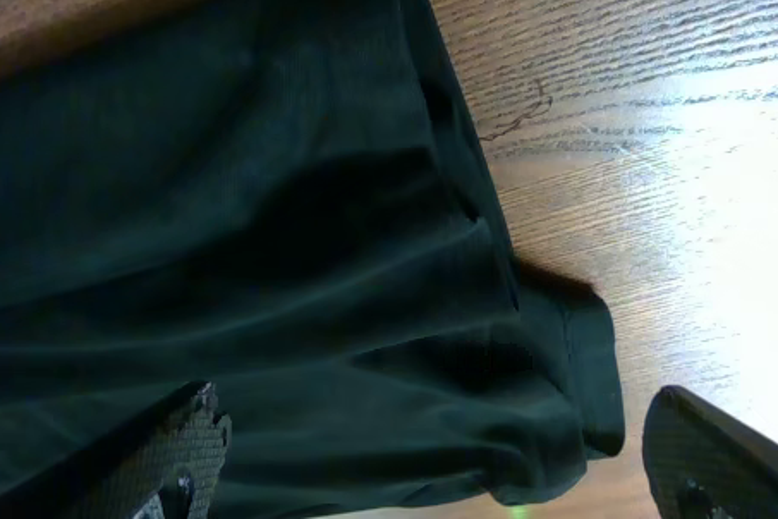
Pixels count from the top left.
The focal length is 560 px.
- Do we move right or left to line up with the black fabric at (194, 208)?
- Confirmed: left.
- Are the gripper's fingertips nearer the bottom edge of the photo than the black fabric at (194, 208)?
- Yes.
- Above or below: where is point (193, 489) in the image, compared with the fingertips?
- In the image, point (193, 489) is below the fingertips.
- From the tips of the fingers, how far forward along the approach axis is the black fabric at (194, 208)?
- 91 millimetres ahead.
